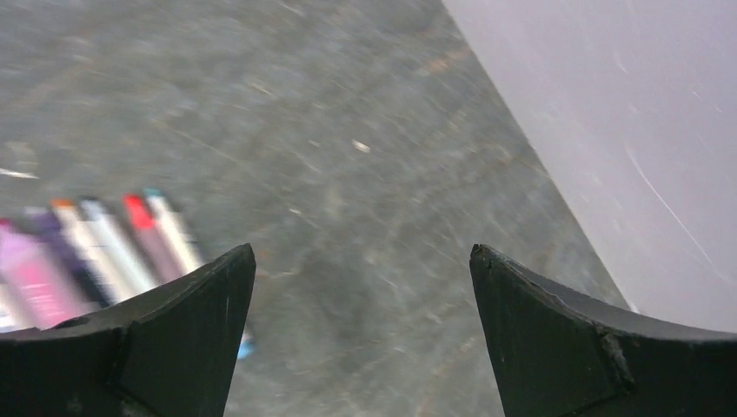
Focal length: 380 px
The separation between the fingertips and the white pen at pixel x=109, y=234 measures 149 mm.
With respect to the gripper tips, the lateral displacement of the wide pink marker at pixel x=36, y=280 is 160 mm to the left.
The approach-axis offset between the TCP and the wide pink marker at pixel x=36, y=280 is 7 mm.
